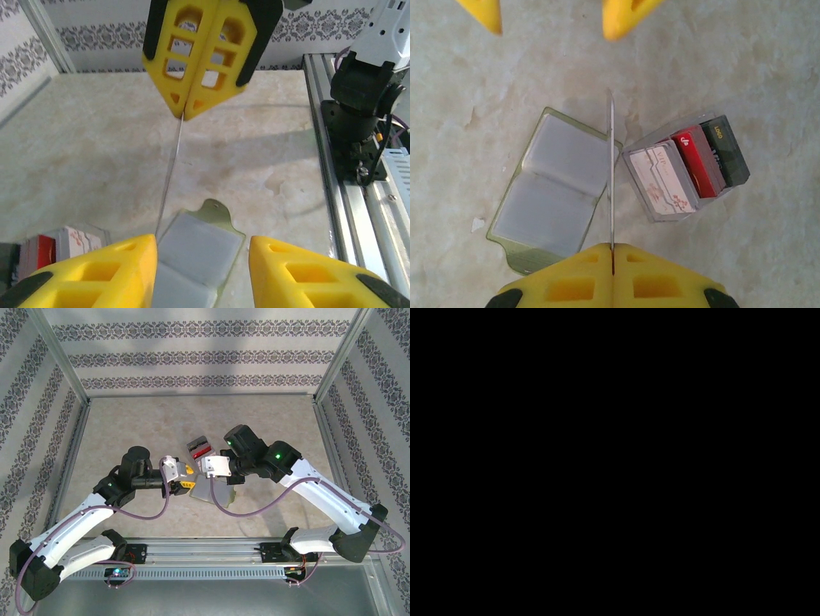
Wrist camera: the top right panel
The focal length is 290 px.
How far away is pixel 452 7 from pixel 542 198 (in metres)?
0.225

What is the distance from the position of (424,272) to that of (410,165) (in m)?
0.107

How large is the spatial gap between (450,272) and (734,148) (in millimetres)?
341

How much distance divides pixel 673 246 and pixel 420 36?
1.275 ft

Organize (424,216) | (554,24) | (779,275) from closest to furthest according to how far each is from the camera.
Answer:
(424,216) < (554,24) < (779,275)

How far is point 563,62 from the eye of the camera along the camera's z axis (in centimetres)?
34.0

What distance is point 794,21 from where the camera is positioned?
1.699 ft

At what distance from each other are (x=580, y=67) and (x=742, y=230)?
346 mm

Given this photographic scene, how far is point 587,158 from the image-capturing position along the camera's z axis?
337 mm

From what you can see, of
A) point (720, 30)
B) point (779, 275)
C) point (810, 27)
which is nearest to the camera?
point (720, 30)

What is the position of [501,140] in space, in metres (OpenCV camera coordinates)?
(-0.124, -0.015, 0.309)

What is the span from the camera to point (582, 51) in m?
0.351

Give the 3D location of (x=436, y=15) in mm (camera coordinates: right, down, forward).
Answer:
(-185, -143, 286)

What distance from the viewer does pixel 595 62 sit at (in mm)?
357

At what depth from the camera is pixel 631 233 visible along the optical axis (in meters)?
0.370

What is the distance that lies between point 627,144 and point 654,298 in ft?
1.030

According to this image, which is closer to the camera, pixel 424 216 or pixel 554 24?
pixel 424 216

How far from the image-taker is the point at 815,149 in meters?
0.529

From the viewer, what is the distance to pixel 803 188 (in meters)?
0.512

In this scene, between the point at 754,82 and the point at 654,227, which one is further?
the point at 754,82

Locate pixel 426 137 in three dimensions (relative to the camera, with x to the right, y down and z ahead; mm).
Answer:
(-190, -16, 280)

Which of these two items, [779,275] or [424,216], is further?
[779,275]

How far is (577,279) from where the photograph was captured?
0.233ft
